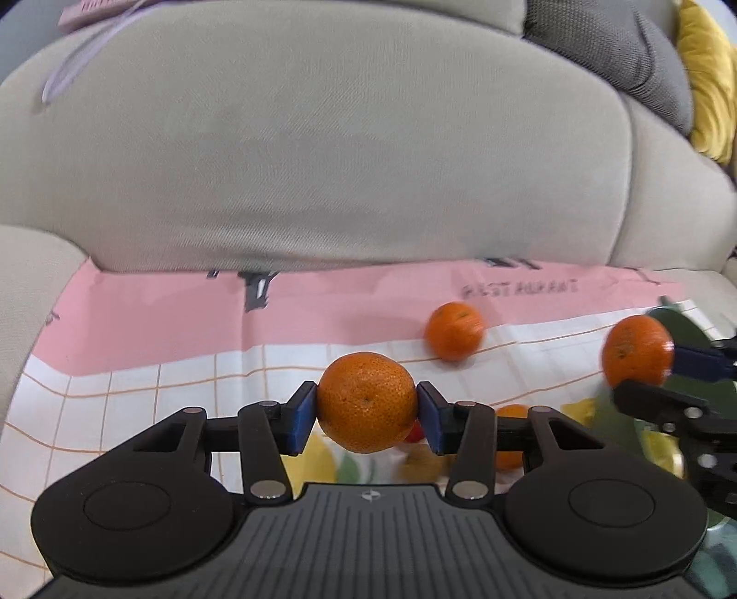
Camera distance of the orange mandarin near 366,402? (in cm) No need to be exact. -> It's roughly 12 cm from the lens.
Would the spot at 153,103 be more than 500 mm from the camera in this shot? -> No
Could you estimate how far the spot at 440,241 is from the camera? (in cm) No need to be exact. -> The camera is 38 cm from the spot at 440,241.
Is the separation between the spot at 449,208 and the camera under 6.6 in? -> No
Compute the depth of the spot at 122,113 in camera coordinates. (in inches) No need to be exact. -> Roughly 9 in.
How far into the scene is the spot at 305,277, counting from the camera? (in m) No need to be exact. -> Roughly 0.32 m from the viewpoint.
